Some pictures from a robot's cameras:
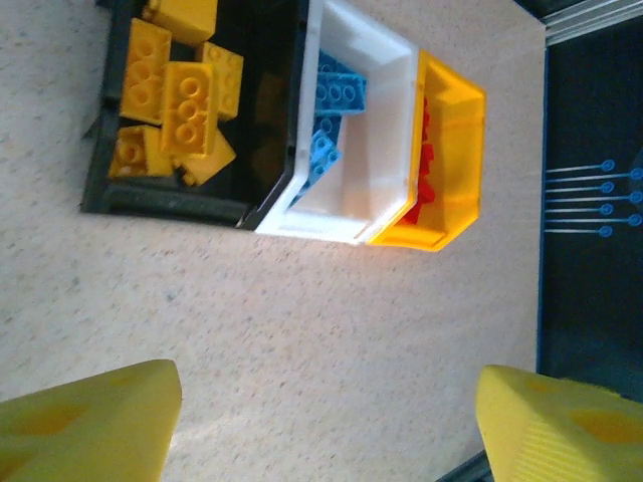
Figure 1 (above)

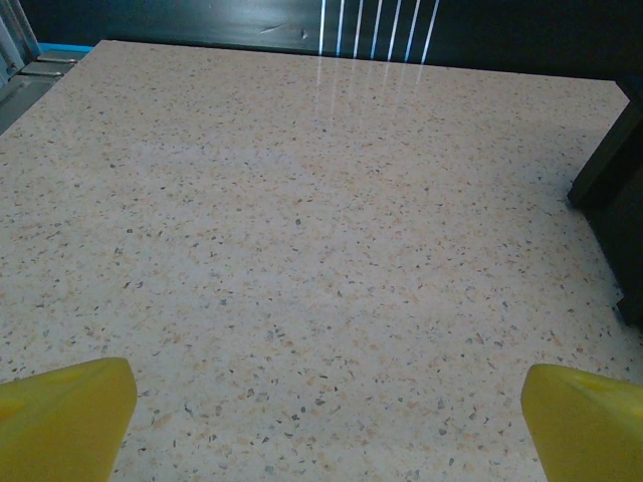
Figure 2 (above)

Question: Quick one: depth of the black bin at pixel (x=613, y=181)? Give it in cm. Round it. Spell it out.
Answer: Twenty-four centimetres

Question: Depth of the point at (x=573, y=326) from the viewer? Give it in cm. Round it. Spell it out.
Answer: Twenty centimetres

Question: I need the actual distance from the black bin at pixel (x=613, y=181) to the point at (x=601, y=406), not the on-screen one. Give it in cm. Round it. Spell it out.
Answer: Twenty-two centimetres

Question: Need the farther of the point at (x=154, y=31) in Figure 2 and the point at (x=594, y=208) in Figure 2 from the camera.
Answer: The point at (x=154, y=31) in Figure 2

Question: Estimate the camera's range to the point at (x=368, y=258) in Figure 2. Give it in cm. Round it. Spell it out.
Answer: Twenty-three centimetres

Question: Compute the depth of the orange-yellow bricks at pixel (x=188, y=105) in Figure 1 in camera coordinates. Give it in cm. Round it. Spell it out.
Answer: Twenty-seven centimetres

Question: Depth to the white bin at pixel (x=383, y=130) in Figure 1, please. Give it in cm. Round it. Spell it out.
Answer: Thirty-six centimetres

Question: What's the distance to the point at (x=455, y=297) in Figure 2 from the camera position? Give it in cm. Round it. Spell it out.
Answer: Twenty-one centimetres

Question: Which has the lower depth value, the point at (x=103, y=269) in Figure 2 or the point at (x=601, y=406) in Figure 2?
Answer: The point at (x=601, y=406) in Figure 2

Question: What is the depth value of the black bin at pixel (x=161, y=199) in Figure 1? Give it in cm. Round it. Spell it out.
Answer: Twenty-five centimetres

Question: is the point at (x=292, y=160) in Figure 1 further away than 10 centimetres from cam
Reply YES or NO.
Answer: YES

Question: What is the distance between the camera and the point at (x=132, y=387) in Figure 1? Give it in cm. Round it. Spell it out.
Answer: Eight centimetres

